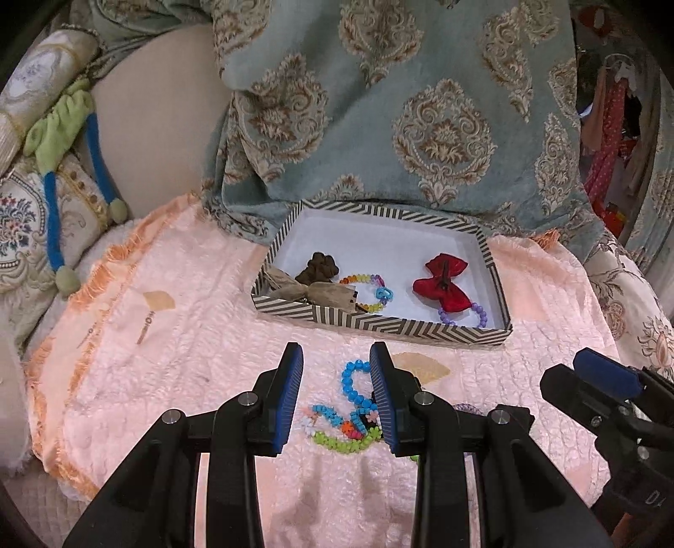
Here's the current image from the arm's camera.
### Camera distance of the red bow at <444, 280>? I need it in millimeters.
The depth is 341mm.

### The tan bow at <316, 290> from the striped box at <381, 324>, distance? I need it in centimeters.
About 8.6cm, straight-line.

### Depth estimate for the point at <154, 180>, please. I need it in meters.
It's roughly 0.522m from the lens.

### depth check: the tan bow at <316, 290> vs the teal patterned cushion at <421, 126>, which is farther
The teal patterned cushion is further away.

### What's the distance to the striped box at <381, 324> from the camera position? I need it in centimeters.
The camera is 29.2cm from the striped box at <381, 324>.

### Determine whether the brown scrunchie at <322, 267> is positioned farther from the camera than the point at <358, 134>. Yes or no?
No.

